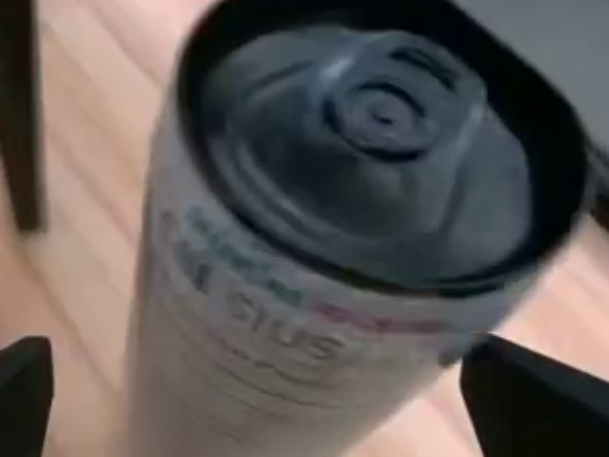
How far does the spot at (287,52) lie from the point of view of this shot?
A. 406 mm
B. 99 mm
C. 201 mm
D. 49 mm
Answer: B
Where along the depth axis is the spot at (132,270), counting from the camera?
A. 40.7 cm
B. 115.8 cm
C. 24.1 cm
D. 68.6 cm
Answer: C
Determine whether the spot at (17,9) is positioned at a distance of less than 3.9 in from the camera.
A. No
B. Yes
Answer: A
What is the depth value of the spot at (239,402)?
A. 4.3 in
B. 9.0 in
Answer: A
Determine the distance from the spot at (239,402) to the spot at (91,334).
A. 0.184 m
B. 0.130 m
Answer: B
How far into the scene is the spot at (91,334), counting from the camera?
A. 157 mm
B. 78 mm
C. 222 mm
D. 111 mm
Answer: C
